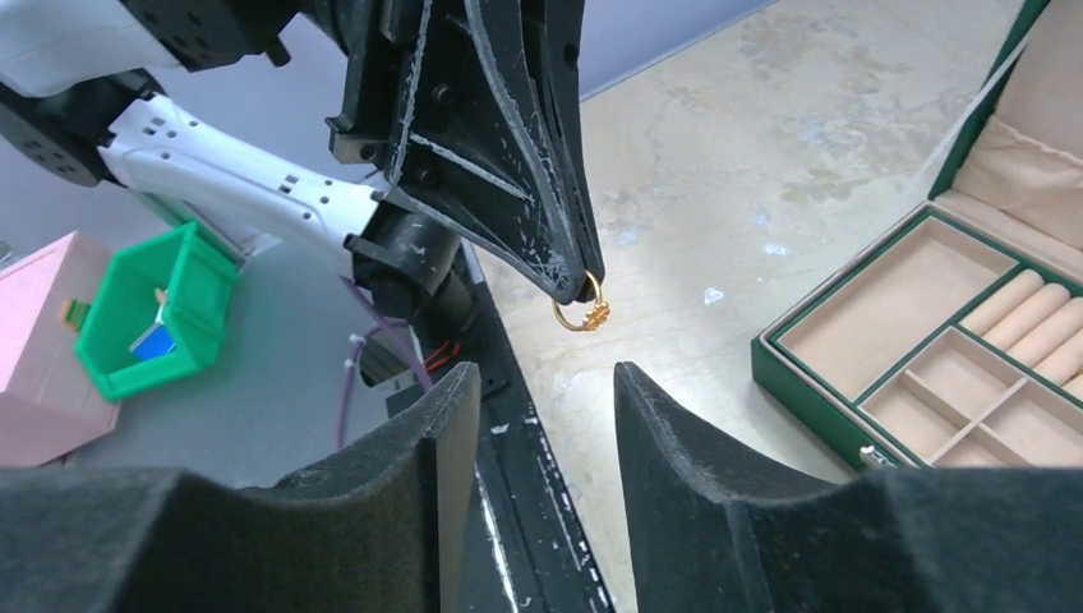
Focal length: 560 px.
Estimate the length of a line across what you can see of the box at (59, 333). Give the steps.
Real size ≈ 24.6 cm
Opposite edges: (59, 240), (59, 455)
Apparent size = 455 − 240 = 215 px
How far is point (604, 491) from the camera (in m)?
0.417
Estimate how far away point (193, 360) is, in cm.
58.8
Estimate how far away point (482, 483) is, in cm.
44.4
